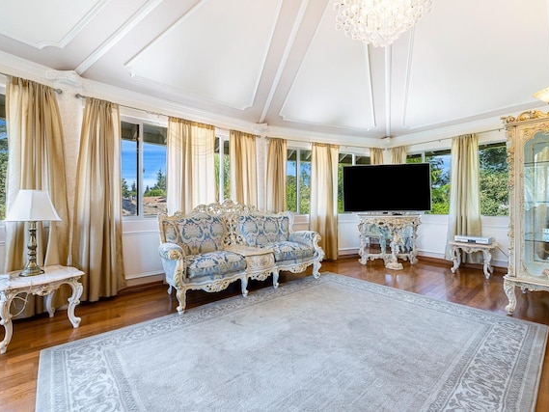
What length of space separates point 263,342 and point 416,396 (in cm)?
113

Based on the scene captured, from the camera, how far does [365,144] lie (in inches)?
236

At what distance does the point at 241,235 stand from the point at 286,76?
2.52 metres

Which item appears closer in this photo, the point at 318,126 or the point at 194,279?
the point at 194,279

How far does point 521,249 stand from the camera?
2.81 meters

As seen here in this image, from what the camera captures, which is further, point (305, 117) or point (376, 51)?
point (305, 117)

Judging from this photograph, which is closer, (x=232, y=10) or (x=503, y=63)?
(x=232, y=10)

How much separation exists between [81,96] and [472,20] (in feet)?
15.3

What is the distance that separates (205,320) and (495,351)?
8.18 feet

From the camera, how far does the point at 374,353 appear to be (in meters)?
2.05

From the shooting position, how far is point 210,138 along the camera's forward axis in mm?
4244

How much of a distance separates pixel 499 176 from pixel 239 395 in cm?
546

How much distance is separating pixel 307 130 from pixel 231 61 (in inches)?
90.2

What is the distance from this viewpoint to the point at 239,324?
8.36ft

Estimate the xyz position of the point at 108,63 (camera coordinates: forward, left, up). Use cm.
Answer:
(297, 186, 160)

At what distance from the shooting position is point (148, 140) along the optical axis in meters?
3.88

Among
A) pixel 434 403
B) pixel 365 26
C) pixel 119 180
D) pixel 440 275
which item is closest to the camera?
pixel 434 403

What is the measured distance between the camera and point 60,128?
2.94 meters

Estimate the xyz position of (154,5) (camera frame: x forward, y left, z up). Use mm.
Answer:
(2533, 1144, 1919)

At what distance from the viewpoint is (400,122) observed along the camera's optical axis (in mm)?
5163

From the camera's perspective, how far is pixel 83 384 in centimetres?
170

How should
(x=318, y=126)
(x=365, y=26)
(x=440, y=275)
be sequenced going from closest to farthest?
(x=365, y=26)
(x=440, y=275)
(x=318, y=126)

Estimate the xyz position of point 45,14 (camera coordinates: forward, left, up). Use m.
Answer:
(2.40, 2.07, 1.73)
